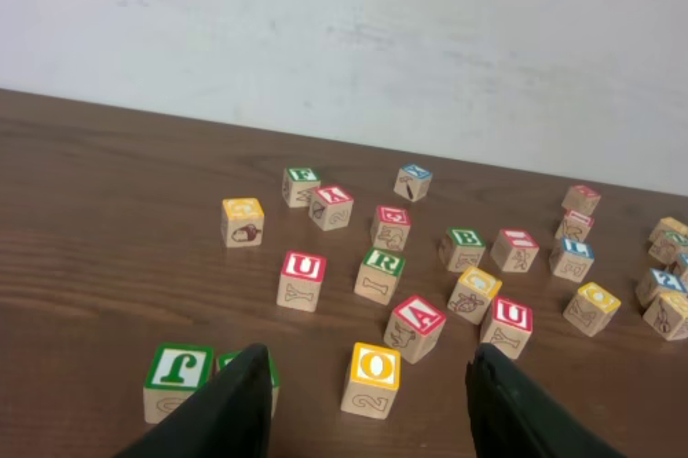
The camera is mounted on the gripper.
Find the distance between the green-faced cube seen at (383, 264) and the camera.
Around 35.3 centimeters.

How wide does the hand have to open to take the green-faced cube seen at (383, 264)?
Looks like 3.2 centimeters.

